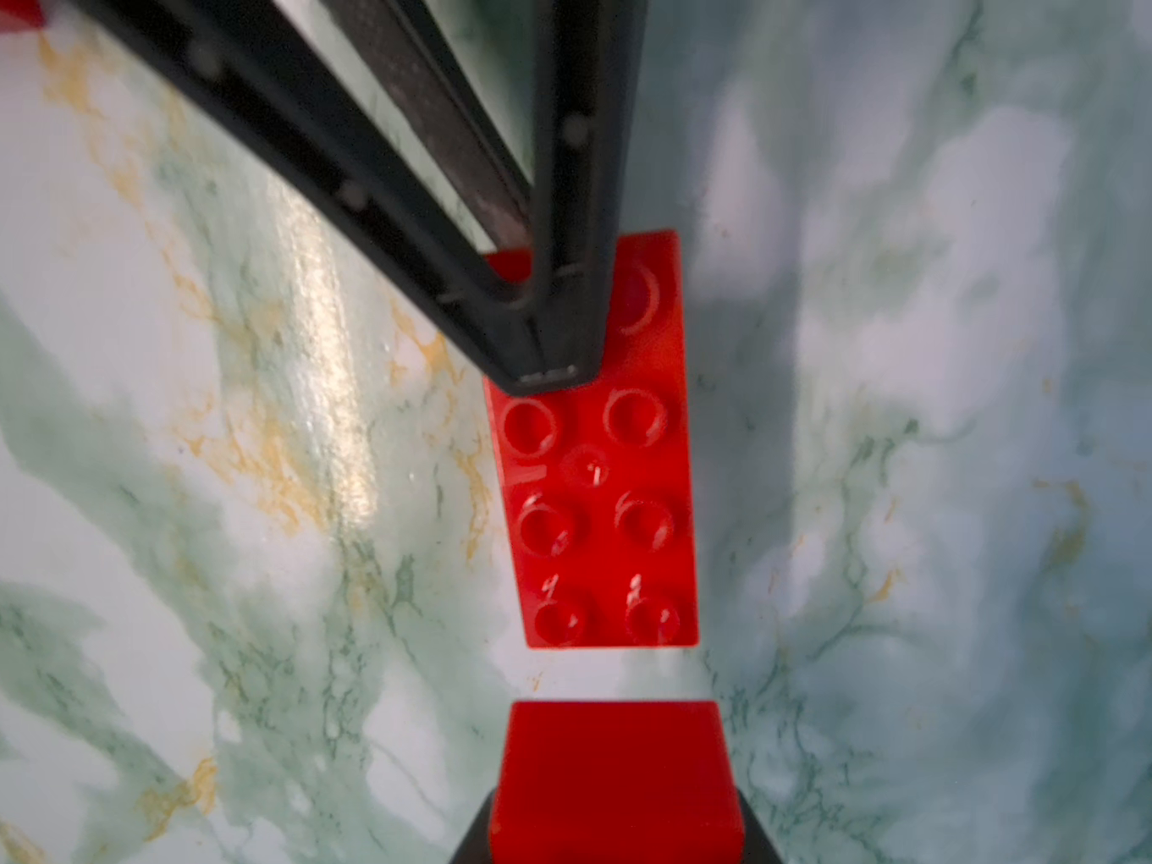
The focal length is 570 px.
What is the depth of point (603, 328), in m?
0.07
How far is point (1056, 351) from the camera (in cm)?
12.0
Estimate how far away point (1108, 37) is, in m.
0.10
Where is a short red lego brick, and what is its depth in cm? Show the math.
Position in the image: (595, 442)
Edge pixels: (495, 447), (687, 438)
Span in the image = sqrt((687 - 495)^2 + (447 - 438)^2) = 192 px
Actual span ≈ 2.9 cm
Distance = focal length * actual span / span in the image = 570 * 2.9 / 192 = 8.6 cm
